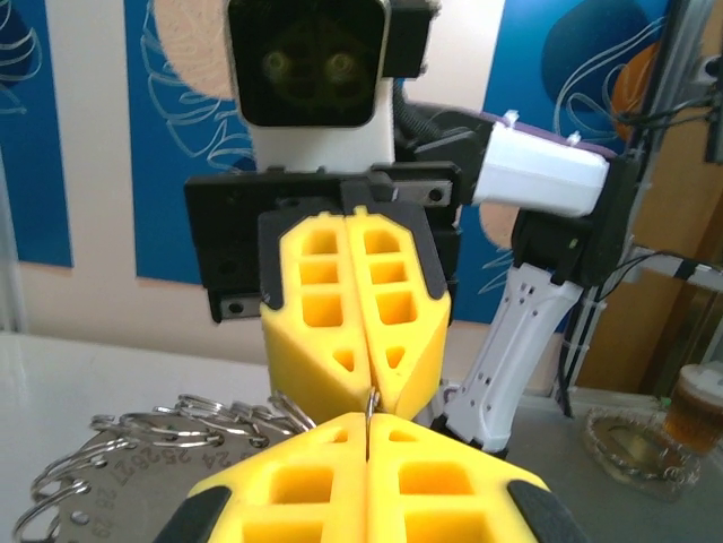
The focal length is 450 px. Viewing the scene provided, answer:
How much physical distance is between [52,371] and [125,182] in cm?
32.6

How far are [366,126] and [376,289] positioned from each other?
2.78 inches

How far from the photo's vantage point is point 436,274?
0.123 metres

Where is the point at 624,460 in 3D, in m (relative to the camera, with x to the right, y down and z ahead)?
(0.395, 0.287, 0.663)

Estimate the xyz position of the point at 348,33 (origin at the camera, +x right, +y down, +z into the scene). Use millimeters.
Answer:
(-4, -64, 120)

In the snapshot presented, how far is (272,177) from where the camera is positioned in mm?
148

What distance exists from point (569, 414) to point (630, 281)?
252mm

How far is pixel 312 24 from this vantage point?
117mm

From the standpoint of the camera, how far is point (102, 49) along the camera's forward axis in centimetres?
65.1

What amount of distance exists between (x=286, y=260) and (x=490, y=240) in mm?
651

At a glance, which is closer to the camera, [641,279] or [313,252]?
[313,252]

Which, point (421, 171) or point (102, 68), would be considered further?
point (102, 68)

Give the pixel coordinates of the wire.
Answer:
(369,405)

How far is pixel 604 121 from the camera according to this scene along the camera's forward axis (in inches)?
26.22

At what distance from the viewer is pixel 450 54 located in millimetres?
638

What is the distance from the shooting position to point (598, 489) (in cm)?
62.8

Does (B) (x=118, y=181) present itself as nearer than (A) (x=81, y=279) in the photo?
Yes

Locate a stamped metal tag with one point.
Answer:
[124, 458]

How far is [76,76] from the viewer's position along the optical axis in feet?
2.183
